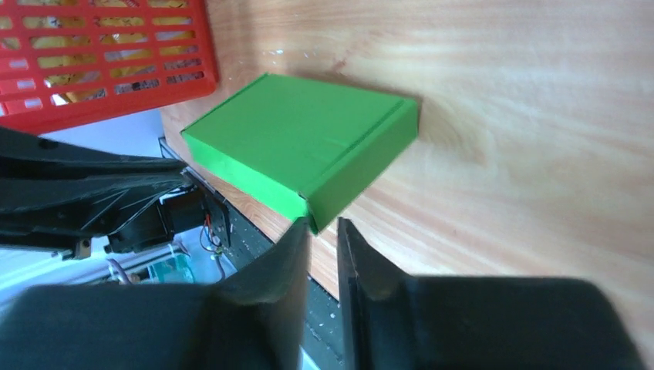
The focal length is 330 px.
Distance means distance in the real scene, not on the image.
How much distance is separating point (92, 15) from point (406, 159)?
30.1 centimetres

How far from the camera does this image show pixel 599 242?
127 millimetres

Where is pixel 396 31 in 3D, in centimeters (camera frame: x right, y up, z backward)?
(3.9, 8.0, -17.5)

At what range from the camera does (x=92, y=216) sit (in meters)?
0.23

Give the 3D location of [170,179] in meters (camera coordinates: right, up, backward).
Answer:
(-0.107, 0.002, -0.230)

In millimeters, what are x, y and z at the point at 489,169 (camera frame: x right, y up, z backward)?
(78, 6, -154)

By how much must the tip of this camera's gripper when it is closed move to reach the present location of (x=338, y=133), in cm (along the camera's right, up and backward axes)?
(1.3, 4.3, -1.5)

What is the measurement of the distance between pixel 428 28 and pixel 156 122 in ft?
2.47

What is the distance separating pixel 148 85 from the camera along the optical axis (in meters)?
0.34

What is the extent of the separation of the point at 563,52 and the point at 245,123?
0.511 ft

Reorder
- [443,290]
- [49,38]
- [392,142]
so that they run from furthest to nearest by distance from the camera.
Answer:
[49,38] > [392,142] > [443,290]

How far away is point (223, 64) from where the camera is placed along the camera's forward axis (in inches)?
14.40

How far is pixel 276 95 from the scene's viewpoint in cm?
21.5

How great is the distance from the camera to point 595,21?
0.11 metres

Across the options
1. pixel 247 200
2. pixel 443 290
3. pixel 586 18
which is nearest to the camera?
pixel 443 290

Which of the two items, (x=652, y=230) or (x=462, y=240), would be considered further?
(x=462, y=240)

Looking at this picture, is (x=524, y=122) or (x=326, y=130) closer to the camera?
(x=524, y=122)

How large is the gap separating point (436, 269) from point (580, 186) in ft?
0.31

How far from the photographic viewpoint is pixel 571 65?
0.389 feet

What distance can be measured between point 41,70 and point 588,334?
1.221 ft

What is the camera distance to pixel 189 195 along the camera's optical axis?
54.8 cm

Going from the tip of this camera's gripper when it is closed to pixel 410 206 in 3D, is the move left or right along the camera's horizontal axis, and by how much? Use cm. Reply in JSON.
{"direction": "right", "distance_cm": 5.9}

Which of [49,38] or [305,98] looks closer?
[305,98]

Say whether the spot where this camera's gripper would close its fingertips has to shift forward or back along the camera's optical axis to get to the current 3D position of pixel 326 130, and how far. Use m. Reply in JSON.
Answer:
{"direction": "forward", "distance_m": 0.020}

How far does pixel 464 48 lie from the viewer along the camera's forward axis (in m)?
0.15

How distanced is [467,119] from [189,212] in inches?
18.81

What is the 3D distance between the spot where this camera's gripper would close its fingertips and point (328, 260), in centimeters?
16.0
